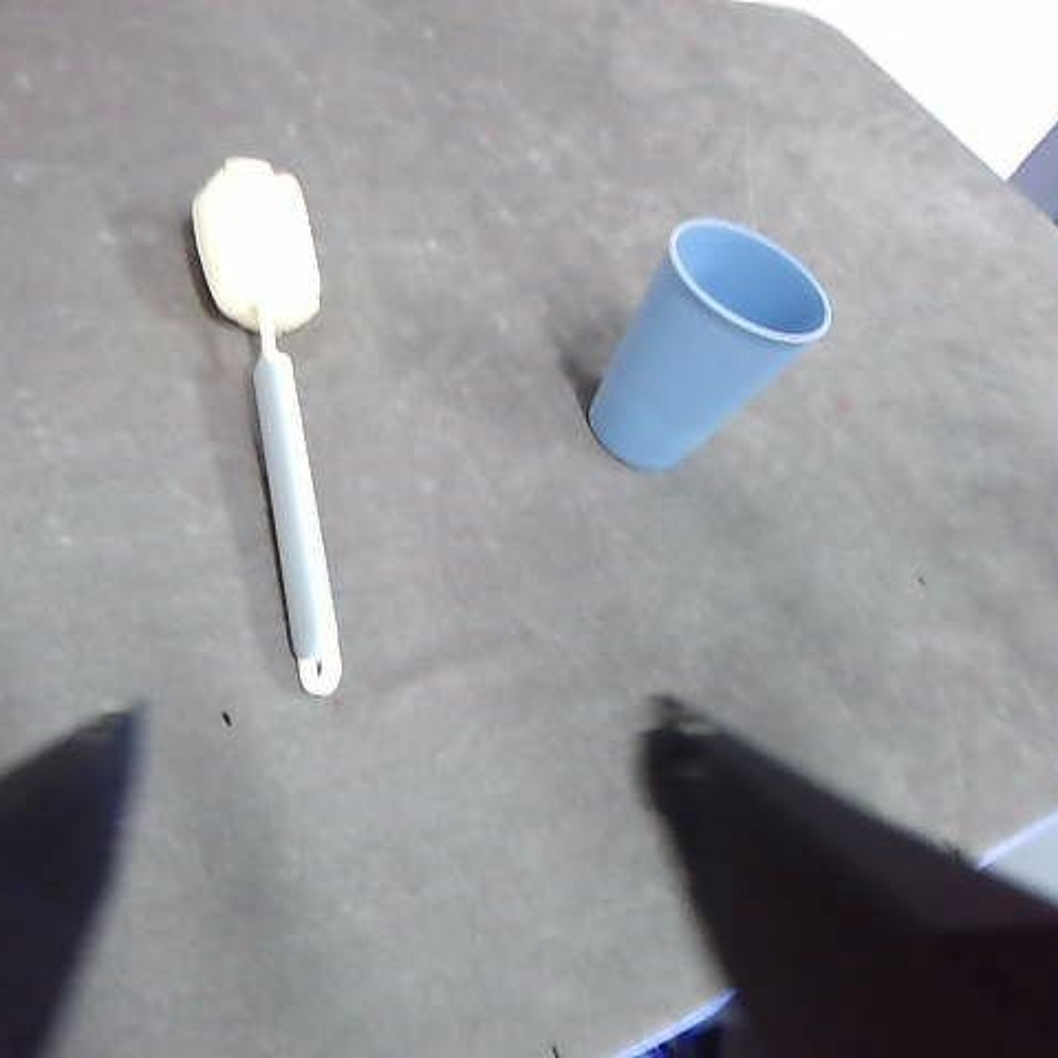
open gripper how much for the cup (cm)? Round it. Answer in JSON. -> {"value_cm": 7}
